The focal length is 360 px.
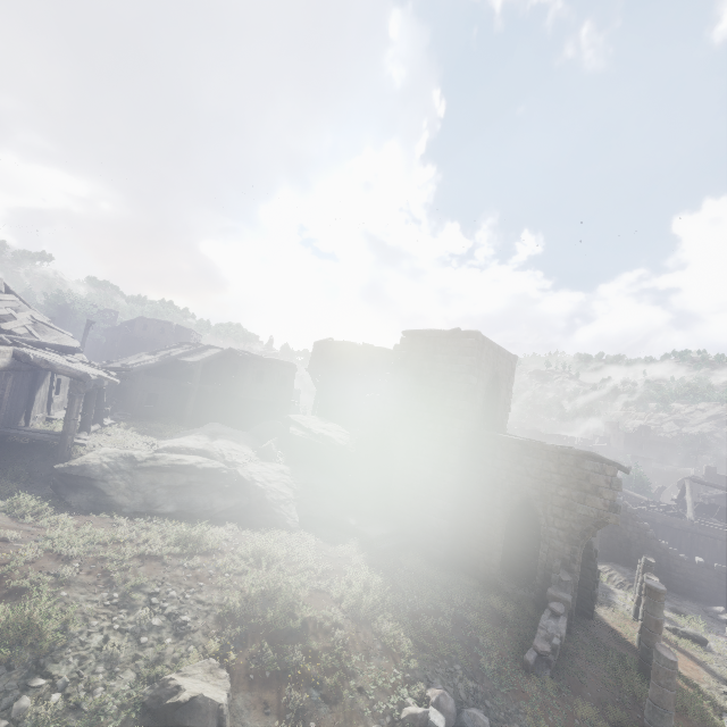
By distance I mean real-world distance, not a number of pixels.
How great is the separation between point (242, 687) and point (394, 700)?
3.37 metres

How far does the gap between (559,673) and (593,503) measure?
5655mm

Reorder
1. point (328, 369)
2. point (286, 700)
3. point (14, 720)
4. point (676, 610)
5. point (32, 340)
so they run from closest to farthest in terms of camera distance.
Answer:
1. point (14, 720)
2. point (286, 700)
3. point (32, 340)
4. point (676, 610)
5. point (328, 369)

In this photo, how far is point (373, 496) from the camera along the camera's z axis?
19.5m

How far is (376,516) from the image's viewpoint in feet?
59.9

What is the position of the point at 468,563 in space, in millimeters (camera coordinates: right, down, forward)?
(4711, 8989, 16297)

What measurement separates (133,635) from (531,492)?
1411 cm

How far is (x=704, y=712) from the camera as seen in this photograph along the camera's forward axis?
11.6 m

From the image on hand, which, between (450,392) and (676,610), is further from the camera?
(676,610)

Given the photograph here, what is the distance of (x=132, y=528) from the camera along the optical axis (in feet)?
37.8

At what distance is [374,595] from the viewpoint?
1095cm

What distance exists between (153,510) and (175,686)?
7.40 meters

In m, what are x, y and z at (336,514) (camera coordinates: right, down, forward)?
(-1.29, 7.27, 17.56)

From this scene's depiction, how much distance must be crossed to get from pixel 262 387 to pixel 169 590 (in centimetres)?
1837

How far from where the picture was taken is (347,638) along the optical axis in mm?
9078

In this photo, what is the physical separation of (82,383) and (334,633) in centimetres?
1280

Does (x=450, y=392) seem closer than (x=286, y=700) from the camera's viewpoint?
No

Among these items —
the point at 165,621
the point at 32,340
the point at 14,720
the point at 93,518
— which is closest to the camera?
the point at 14,720

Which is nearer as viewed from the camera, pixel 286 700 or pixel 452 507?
pixel 286 700

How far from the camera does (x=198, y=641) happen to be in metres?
8.02

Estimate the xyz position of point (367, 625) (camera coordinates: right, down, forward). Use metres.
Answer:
(0.11, 7.13, 9.90)

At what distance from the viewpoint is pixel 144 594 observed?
28.7ft

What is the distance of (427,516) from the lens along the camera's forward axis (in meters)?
16.8
